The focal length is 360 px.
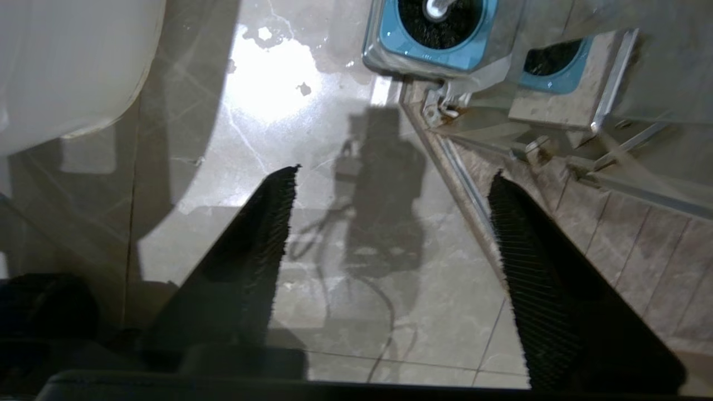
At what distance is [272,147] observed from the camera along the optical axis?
20.00 inches

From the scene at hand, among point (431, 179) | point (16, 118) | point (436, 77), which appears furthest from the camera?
point (431, 179)

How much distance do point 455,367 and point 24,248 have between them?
2.374 feet

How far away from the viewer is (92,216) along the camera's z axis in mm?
500

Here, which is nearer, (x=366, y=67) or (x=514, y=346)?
(x=366, y=67)

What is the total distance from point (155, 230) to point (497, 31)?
50.5 cm

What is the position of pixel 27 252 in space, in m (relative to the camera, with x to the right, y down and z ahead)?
(-0.473, 0.073, 0.504)

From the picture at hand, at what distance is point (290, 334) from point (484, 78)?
48.2cm

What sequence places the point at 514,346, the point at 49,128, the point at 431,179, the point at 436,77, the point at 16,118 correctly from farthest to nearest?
the point at 514,346 > the point at 431,179 > the point at 436,77 > the point at 49,128 > the point at 16,118

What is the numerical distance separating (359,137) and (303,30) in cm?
16.1

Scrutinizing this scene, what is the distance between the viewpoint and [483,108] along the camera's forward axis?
357 mm

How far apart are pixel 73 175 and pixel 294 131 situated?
1.008 ft

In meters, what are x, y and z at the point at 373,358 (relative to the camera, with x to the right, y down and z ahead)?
(0.028, 0.282, 0.636)

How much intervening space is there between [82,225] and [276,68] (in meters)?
0.353

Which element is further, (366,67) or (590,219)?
(590,219)

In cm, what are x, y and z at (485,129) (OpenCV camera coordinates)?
(12.3, -6.9, 34.4)

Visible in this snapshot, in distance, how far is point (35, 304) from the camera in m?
0.411

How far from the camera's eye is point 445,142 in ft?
1.636

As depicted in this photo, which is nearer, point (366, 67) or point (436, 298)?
point (366, 67)

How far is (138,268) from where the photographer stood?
528 millimetres

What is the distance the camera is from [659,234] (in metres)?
0.600

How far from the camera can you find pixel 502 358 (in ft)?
2.212

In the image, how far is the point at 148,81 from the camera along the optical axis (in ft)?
1.516
